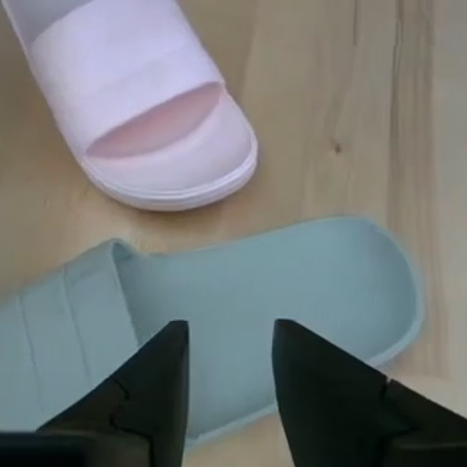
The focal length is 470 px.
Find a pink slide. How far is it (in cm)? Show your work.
Pixel: (152, 122)
Endpoints: (61, 129), (203, 48)
Apparent size = √((203 − 61)² + (129 − 48)²) = 163 px
Actual size ≈ 9.3 cm
Depth = focal length × actual size ÷ apparent size = 470 × 9.3 ÷ 163 = 26.8 cm
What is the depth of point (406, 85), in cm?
29.8
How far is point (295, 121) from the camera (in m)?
0.30
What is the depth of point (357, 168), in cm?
28.0
